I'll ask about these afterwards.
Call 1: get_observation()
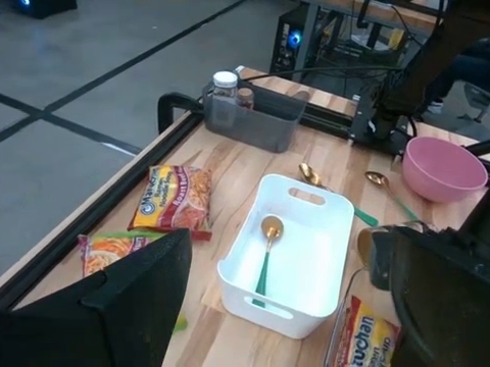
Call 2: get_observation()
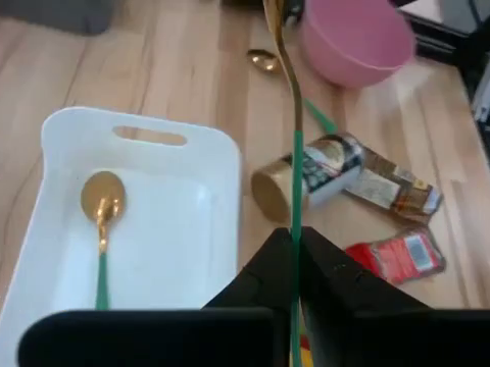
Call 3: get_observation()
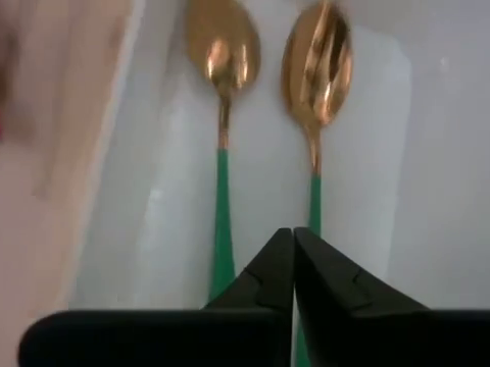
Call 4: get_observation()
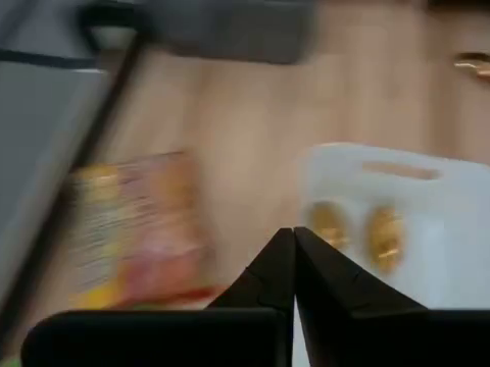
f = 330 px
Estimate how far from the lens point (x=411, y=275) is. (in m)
0.26m
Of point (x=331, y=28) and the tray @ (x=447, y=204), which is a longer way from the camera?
point (x=331, y=28)
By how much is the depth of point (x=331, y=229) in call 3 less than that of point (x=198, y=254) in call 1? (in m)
0.32m
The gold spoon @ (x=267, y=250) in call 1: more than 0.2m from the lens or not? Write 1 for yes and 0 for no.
1
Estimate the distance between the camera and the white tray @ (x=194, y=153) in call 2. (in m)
0.29m
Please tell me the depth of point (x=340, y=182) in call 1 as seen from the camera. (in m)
0.62m
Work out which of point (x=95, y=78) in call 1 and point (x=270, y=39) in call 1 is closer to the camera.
point (x=95, y=78) in call 1
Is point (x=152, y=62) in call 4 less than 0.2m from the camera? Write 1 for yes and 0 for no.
0
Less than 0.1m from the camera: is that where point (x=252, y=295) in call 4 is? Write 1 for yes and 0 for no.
1
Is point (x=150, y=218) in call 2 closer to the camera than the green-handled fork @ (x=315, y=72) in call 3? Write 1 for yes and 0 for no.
0
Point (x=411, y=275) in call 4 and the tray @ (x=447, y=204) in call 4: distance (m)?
0.06m
